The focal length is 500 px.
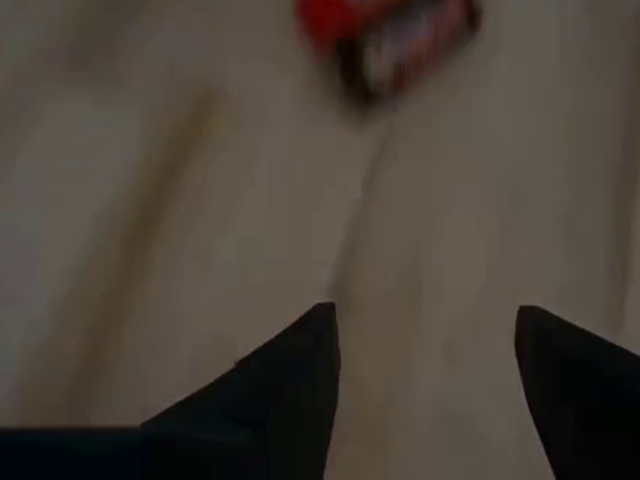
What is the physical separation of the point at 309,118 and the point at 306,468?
0.169m

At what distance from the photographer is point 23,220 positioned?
0.197 m

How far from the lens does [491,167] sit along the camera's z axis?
0.754 ft

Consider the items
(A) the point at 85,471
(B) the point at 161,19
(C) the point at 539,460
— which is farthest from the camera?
(B) the point at 161,19

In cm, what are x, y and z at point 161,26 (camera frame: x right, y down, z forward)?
(-6.7, -9.2, 22.5)

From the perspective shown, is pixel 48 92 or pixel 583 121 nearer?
pixel 48 92

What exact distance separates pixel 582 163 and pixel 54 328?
0.242 meters

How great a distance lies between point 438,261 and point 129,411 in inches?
5.20

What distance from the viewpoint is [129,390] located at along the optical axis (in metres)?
0.186

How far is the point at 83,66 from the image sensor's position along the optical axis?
216 millimetres

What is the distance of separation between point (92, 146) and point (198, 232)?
53mm

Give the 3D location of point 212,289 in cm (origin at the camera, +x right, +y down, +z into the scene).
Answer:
(-4.0, 1.9, 19.9)

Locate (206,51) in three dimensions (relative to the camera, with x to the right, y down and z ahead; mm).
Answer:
(-48, -82, 225)

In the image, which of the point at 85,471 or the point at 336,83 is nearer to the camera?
the point at 85,471

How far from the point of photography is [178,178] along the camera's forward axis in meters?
0.208

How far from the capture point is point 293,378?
73 mm

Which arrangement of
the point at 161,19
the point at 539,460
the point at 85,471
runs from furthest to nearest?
the point at 161,19 > the point at 539,460 > the point at 85,471

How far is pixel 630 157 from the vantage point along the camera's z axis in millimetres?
243

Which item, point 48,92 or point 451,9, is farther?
point 451,9

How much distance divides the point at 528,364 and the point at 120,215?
162mm

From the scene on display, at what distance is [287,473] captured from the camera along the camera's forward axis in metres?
0.072

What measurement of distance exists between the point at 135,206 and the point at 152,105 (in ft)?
0.145

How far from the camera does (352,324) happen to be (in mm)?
202
